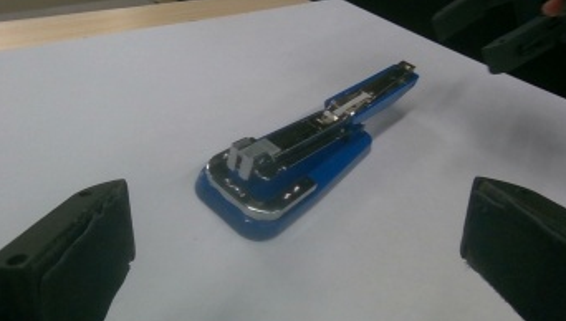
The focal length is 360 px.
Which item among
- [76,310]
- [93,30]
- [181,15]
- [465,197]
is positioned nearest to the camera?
[76,310]

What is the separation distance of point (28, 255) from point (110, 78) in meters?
0.241

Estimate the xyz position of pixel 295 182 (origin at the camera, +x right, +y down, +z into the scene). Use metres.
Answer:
(0.007, 0.013, 0.205)

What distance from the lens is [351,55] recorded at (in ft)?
1.321

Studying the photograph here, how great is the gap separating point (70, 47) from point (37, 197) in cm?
16.3

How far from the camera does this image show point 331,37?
0.431 metres

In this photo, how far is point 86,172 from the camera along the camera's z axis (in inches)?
7.65

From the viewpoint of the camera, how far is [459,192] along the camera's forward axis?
0.856 ft

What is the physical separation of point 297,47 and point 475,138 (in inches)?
7.68

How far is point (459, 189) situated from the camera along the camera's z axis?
0.264 meters

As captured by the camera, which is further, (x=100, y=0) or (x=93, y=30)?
(x=100, y=0)

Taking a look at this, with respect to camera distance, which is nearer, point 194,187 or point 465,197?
point 194,187

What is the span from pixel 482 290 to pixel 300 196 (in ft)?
0.365

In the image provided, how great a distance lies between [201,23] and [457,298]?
0.333m

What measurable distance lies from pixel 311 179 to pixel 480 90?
0.298 m

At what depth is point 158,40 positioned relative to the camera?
326 mm

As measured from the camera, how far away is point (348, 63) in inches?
15.18

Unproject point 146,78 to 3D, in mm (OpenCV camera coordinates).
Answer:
(-107, -64, 278)

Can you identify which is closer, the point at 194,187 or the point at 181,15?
the point at 194,187

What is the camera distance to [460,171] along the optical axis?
28.2cm

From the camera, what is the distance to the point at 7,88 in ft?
0.754

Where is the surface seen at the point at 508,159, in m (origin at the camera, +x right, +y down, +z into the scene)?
(0.189, 0.000, 0.312)

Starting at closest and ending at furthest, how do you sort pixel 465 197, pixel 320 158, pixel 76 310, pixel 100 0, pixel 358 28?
1. pixel 76 310
2. pixel 320 158
3. pixel 465 197
4. pixel 358 28
5. pixel 100 0
